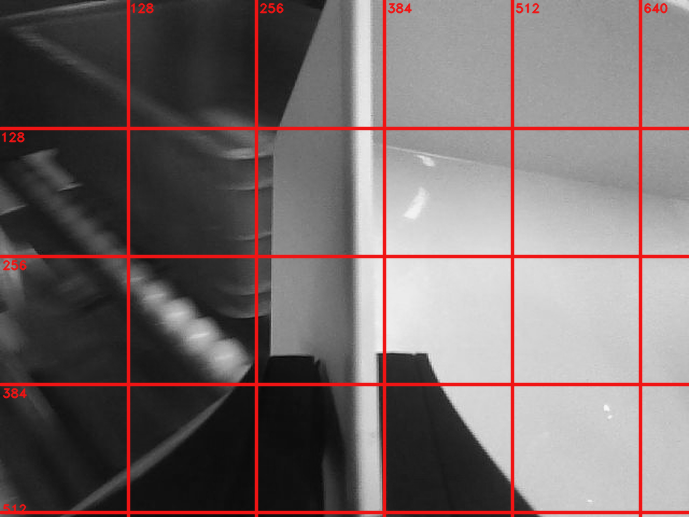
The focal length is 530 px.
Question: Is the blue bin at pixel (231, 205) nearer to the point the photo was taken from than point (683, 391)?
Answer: no

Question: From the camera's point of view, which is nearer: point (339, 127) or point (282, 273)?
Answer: point (339, 127)

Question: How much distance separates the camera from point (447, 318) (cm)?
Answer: 19.5 cm

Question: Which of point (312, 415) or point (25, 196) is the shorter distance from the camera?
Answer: point (312, 415)

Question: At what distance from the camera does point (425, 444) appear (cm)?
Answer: 7.7 cm

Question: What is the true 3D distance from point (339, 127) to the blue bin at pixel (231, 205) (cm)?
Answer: 29.4 cm

